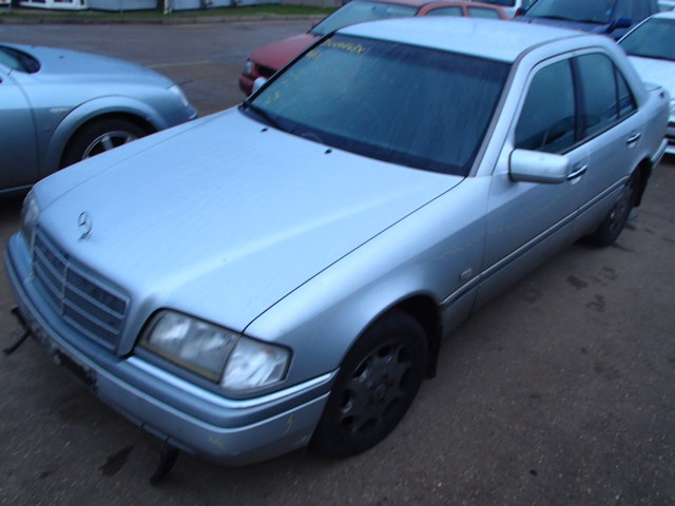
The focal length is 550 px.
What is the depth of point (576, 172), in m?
2.732
